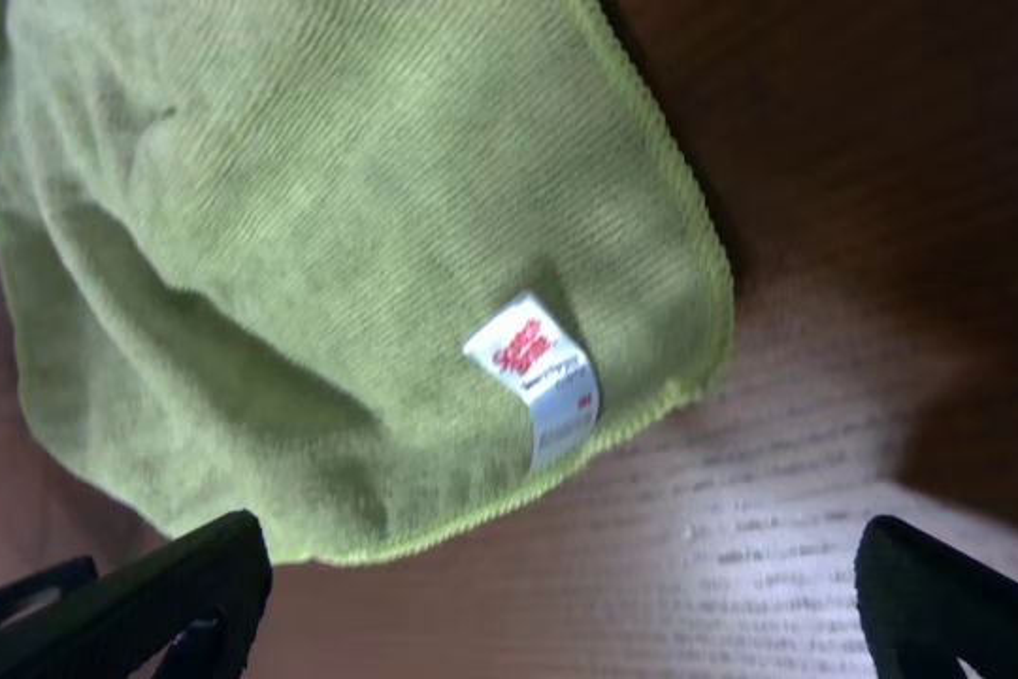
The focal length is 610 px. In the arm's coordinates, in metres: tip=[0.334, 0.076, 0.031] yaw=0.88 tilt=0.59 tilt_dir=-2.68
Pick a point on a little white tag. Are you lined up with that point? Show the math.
Little white tag: pixel (519, 347)
Going straight down, the gripper lands at: (651, 473)
Offset right in the picture ~ -0.028 m
Offset up in the picture ~ 0.025 m
Picture right, in the arm's axes = (cos(yaw), sin(yaw)) = (cos(0.88), sin(0.88)) = (0.637, 0.771)
Picture up, in the arm's axes = (-sin(yaw), cos(yaw)) = (-0.771, 0.637)
Move = offset right * picture right + offset up * picture up = -0.028 * (0.637, 0.771) + 0.025 * (-0.771, 0.637) = (-0.037, -0.006) m
Target = tip + move = (0.334, 0.076) + (-0.037, -0.006) = (0.297, 0.070) m
Length of the move = sqrt((-0.037)**2 + (-0.006)**2) = 0.037 m
Lined up (within 0.02 m)? 0.037 >= 0.02, so no
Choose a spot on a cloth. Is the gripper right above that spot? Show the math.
Cloth: pixel (285, 180)
Going straight down, the gripper lands at: (651, 473)
Offset right in the picture ~ -0.106 m
Offset up in the picture ~ 0.061 m
Picture right, in the arm's axes = (cos(yaw), sin(yaw)) = (cos(0.88), sin(0.88)) = (0.637, 0.771)
Picture up, in the arm's axes = (-sin(yaw), cos(yaw)) = (-0.771, 0.637)
Move = offset right * picture right + offset up * picture up = -0.106 * (0.637, 0.771) + 0.061 * (-0.771, 0.637) = (-0.115, -0.043) m
Target = tip + move = (0.334, 0.076) + (-0.115, -0.043) = (0.219, 0.033) m
Length of the move = sqrt((-0.115)**2 + (-0.043)**2) = 0.123 m
Lined up (within 0.02 m)? 0.123 >= 0.02, so no
